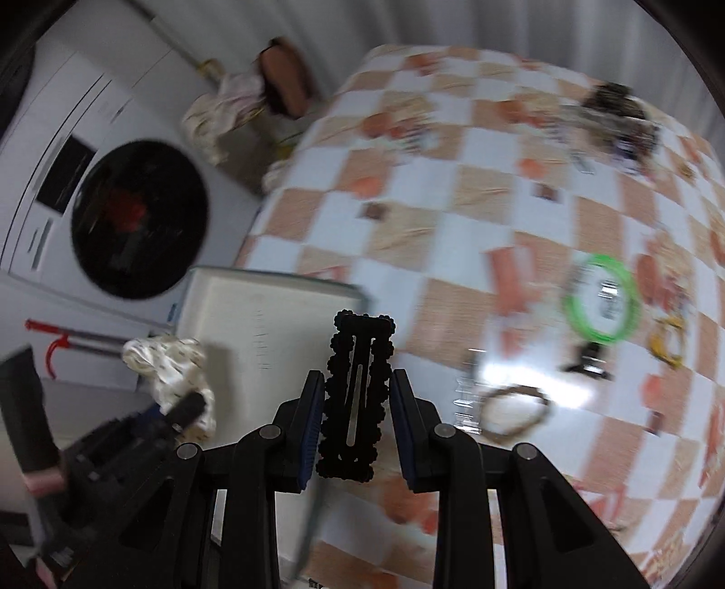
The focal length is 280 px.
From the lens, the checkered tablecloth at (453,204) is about 237 mm away.
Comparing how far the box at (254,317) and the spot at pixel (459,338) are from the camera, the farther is the box at (254,317).
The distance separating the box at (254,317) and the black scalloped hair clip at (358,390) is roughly 181 mm.
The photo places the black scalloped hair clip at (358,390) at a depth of 125 mm.
